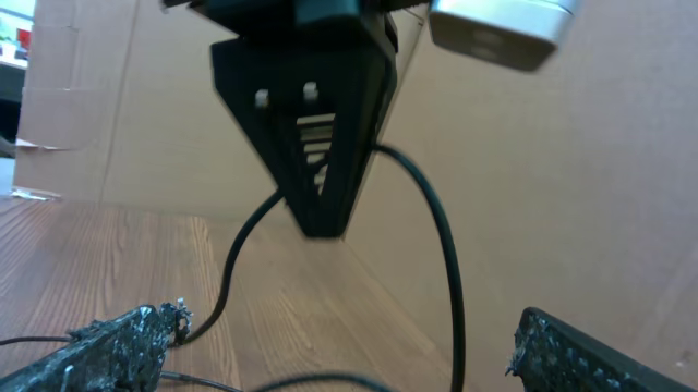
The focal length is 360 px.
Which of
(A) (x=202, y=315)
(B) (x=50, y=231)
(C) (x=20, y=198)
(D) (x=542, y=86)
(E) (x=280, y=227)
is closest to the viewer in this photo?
(A) (x=202, y=315)

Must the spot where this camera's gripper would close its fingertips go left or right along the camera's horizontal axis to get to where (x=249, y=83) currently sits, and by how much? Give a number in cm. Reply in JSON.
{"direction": "left", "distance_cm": 3.7}

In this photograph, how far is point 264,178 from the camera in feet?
3.074

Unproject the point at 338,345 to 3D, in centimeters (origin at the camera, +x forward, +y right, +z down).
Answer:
(58.3, -1.2, 25.1)

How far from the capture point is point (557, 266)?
0.514m

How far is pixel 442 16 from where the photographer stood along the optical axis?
116mm

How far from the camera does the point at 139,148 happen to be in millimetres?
794

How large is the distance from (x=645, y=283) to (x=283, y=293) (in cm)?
55.4

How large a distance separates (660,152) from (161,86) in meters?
0.882

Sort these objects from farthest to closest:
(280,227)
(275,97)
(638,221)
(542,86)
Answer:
(280,227), (542,86), (638,221), (275,97)

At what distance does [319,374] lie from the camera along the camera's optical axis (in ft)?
1.665

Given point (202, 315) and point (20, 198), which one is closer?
point (202, 315)

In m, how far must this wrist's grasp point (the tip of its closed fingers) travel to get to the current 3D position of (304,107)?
0.083

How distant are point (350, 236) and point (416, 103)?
1.340 ft

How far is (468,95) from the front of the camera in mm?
735

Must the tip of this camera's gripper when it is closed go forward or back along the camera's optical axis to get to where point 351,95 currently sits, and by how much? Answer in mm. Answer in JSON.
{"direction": "forward", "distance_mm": 33}

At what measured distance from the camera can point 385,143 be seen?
3.157ft

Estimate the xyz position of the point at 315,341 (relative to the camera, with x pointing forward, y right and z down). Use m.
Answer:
(0.577, -0.050, 0.241)

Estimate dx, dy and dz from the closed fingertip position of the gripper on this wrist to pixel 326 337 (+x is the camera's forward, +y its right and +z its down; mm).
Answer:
(500, -32, 206)

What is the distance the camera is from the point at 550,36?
0.105 meters

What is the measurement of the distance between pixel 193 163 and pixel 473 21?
33.49 inches

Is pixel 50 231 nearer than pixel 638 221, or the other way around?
pixel 638 221

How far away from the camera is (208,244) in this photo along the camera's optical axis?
776mm

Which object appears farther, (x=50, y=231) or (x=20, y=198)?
(x=20, y=198)

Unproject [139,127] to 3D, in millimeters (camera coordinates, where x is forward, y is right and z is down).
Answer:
(782, -460, -147)

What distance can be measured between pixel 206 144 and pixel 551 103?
2.383 feet

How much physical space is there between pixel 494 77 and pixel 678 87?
295mm
